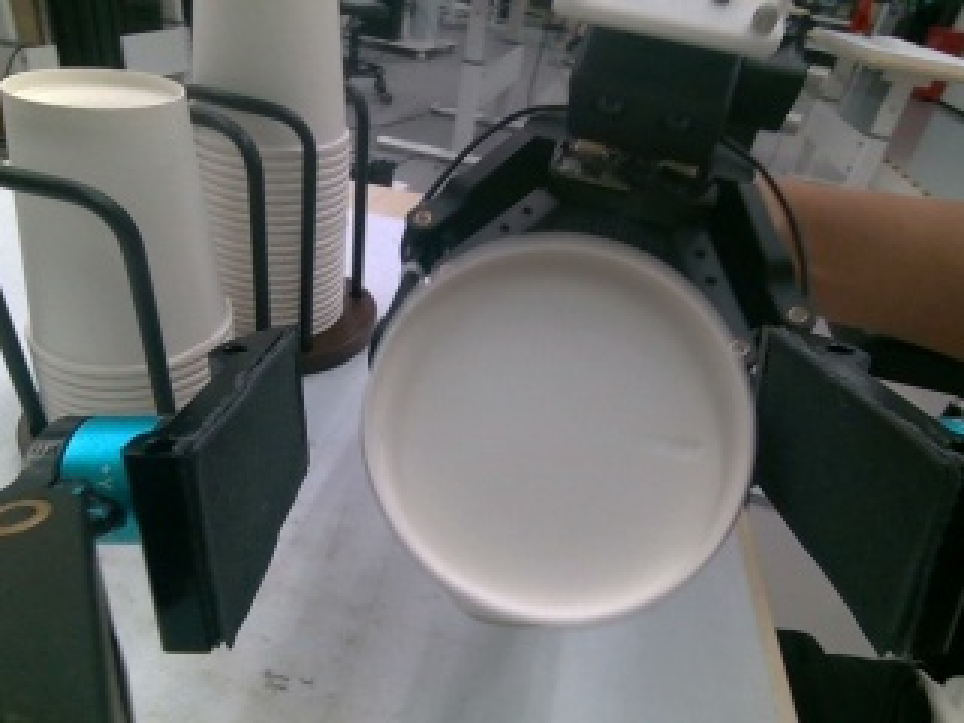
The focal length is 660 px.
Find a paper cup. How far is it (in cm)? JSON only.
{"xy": [561, 408], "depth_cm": 9.6}
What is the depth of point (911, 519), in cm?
7.3
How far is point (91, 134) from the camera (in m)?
0.196
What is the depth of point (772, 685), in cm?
22.7
